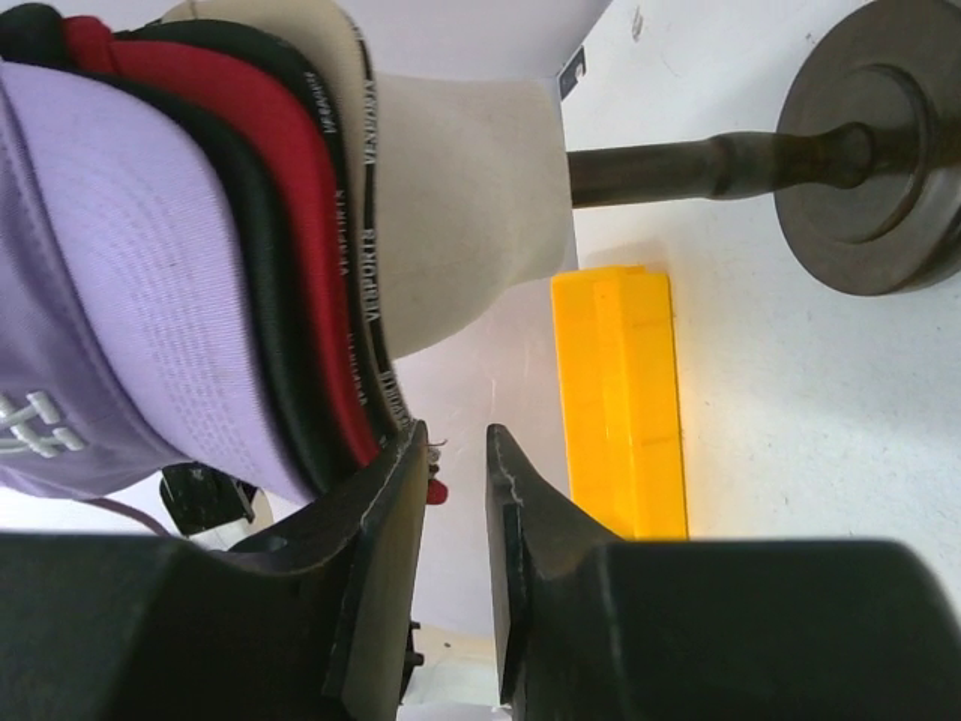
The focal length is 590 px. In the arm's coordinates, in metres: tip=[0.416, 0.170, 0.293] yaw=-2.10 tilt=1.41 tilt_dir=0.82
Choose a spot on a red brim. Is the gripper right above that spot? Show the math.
Red brim: pixel (293, 211)
Where the gripper would land: (456, 434)
Offset right in the image ≈ -0.019 m
Offset up in the image ≈ 0.054 m
Image right, in the arm's axes = (cos(yaw), sin(yaw)) = (cos(-2.10), sin(-2.10)) = (-0.505, -0.863)
Image up, in the arm's axes = (-sin(yaw), cos(yaw)) = (0.863, -0.505)
Move = offset right · image right + offset up · image up = -0.019 · (-0.505, -0.863) + 0.054 · (0.863, -0.505) = (0.056, -0.011) m
Target = tip + move = (0.416, 0.170) + (0.056, -0.011) = (0.472, 0.159) m
Distance to move = √(0.056² + (-0.011)²) = 0.057 m
Lined up (within 0.02 m)? 0.057 ≥ 0.02, so no
